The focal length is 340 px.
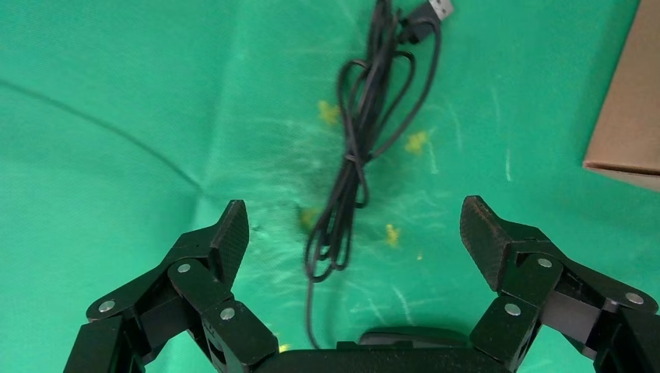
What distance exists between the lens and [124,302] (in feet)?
0.29

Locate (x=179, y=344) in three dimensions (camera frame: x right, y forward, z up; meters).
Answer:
(-0.083, 0.182, -0.084)

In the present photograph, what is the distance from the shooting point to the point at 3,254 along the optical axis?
0.15m

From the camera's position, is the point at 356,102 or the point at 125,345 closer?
the point at 125,345

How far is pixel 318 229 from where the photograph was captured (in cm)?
18.7

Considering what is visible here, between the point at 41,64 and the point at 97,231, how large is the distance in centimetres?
7.6

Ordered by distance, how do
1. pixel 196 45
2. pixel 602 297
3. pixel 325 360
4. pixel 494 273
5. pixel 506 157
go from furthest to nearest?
pixel 506 157, pixel 196 45, pixel 494 273, pixel 602 297, pixel 325 360

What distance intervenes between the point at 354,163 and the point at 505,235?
8.7 cm

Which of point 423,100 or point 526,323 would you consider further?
point 423,100

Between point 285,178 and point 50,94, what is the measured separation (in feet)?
0.36

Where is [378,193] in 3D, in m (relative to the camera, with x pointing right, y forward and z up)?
(0.027, 0.199, -0.002)

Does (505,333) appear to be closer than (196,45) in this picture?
Yes

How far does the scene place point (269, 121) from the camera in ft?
0.57

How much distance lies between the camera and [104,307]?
0.09 meters

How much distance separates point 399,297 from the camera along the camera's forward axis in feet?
0.72

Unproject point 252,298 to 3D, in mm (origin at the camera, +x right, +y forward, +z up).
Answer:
(-44, 189, -61)

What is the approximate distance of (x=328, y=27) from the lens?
6.77 inches

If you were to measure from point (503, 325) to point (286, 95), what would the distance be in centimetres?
13.9

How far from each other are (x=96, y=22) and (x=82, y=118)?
0.04 metres

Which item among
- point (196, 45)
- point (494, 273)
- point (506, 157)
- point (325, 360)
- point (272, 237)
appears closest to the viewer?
point (325, 360)

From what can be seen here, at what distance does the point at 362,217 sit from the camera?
0.655 ft

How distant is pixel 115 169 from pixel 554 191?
272mm

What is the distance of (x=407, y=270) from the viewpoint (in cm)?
21.6
